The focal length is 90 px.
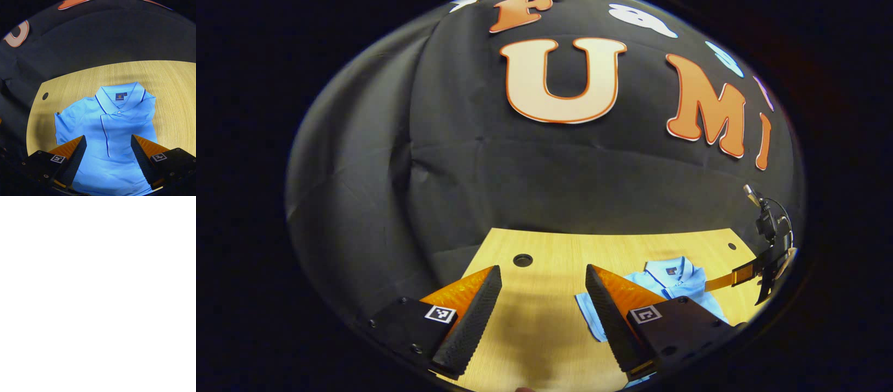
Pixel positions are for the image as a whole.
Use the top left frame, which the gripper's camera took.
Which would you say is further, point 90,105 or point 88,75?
point 88,75

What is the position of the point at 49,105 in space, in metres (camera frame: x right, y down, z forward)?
(-0.274, 0.043, 0.432)

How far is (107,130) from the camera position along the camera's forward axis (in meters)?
0.246

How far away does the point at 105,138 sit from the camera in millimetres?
236

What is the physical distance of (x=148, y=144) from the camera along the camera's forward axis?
90 millimetres

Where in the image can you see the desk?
[181, 108]

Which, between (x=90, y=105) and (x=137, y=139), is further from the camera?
(x=90, y=105)

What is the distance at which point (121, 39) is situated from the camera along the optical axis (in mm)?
254

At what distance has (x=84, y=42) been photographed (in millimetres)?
280

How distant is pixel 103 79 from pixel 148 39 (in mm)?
291

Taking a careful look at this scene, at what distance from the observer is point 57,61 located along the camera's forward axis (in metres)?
0.388

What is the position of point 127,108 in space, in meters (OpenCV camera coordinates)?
(0.091, 0.037, 0.259)

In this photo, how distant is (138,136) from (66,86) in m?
0.435

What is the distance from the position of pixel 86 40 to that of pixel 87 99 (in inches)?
10.63

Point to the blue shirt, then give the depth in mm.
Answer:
[110, 127], 246 mm

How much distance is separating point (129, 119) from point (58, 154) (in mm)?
215

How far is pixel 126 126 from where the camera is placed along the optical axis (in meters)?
0.232

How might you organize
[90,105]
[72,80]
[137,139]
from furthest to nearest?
[72,80] → [90,105] → [137,139]

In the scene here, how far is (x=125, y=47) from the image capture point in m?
0.294
